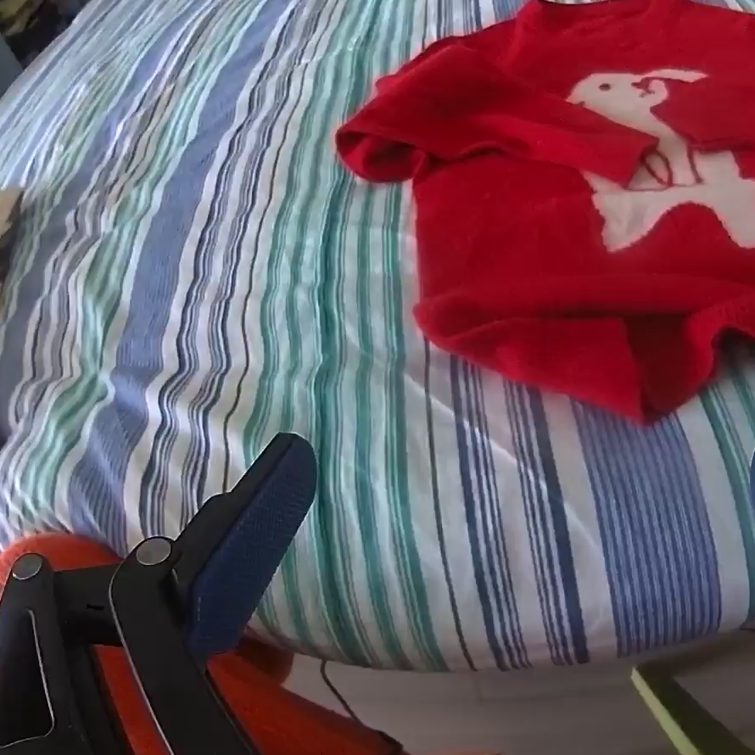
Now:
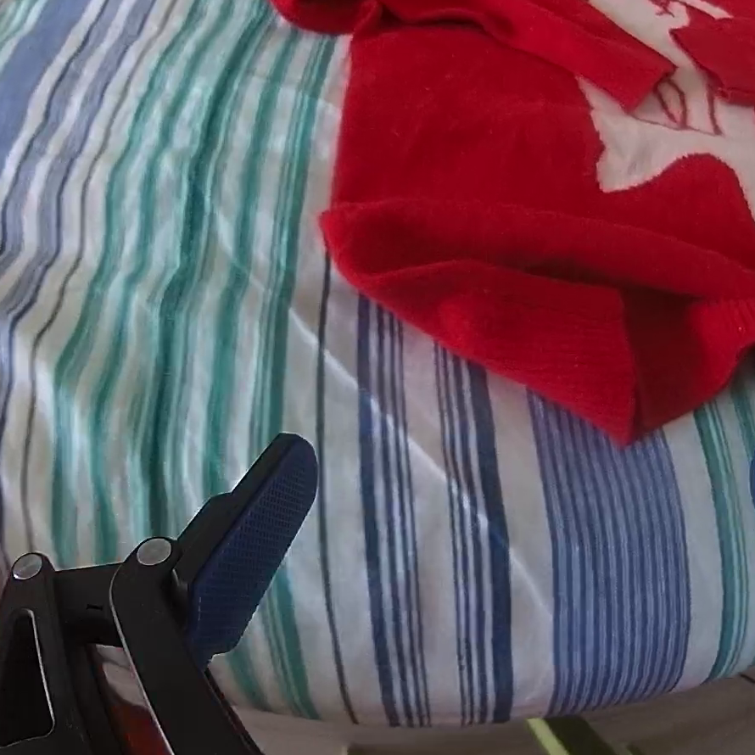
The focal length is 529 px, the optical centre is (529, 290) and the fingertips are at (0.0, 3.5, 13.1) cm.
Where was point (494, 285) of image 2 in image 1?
[532, 331]
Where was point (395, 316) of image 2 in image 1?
[474, 365]
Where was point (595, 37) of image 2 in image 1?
[590, 135]
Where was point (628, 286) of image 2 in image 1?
[629, 314]
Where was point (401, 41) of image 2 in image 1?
[448, 177]
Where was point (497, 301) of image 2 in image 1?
[535, 341]
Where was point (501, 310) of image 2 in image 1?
[539, 346]
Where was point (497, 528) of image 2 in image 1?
[554, 491]
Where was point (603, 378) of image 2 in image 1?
[615, 379]
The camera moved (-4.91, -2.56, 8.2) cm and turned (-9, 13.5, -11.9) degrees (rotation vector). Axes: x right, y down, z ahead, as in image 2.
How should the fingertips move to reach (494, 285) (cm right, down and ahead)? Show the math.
Match in image 1: (532, 331)
Lens distortion: small
Corrected for the turn = (532, 331) rotated by (9, -13.5, 11.9) degrees = (406, 234)
Parallax in x = 406 − 494 = -88 px
Pixels from centre = 406 − 529 = -123 px
Depth = (focal length × move right − pixels from centre × move ahead) ÷ parallax = (529 × (-4.91) − (-123) × 8.2) ÷ (-88) = (-2597.39 − (-1008.6)) ÷ (-88) = -1588.79 ÷ (-88) = 18.1 cm
Right of the camera = (x − centre x) × depth ÷ focal length = (494 − 529) × 18.1 ÷ 529 = -1.2 cm
Down from the camera = (y − centre y) × depth ÷ focal length = (285 − 290) × 18.1 ÷ 529 = -0.2 cm
From the fingertips = (right, down, depth) − fingertips = (-1.2, -0.2, 18.1) − (0.0, 3.5, 13.1) = (-1.2, -3.7, 5.0) cm
Would the fingertips close on that exact spot? no
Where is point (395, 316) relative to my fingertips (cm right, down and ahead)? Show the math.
Match in image 1: (474, 365)
Lens distortion: small
Corrected for the turn = (474, 365) rotated by (9, -13.5, 11.9) degrees = (338, 257)
Parallax in y = 257 − 316 = -59 px
Pixels from centre = 257 − 290 = -33 px
Depth = (focal length × move down − pixels from centre × move ahead) ÷ parallax = (529 × (-2.56) − (-33) × 8.2) ÷ (-59) = (-1354.24 − (-270.6)) ÷ (-59) = -1083.64 ÷ (-59) = 18.4 cm
Right of the camera = (x − centre x) × depth ÷ focal length = (395 − 529) × 18.4 ÷ 529 = -4.7 cm
Down from the camera = (y − centre y) × depth ÷ focal length = (316 − 290) × 18.4 ÷ 529 = 0.9 cm
From the fingertips = (right, down, depth) − fingertips = (-4.7, 0.9, 18.4) − (0.0, 3.5, 13.1) = (-4.7, -2.6, 5.3) cm
Would the fingertips close on that exact spot? no
